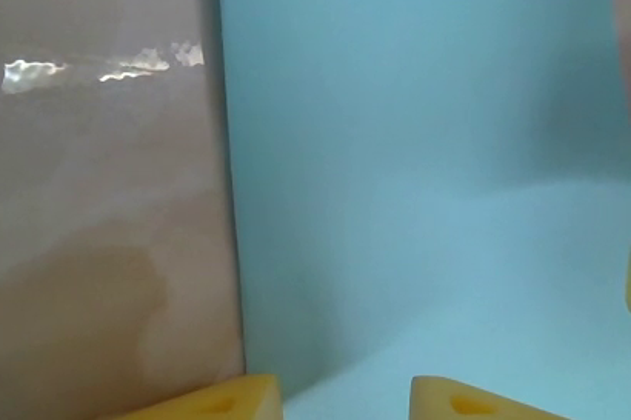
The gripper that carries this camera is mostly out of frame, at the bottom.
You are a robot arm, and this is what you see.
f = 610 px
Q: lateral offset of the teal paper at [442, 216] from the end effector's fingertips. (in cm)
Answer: 1.8 centimetres to the right, more or less.
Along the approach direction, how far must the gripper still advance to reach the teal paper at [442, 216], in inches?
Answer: About 1.0 inches along the axis.
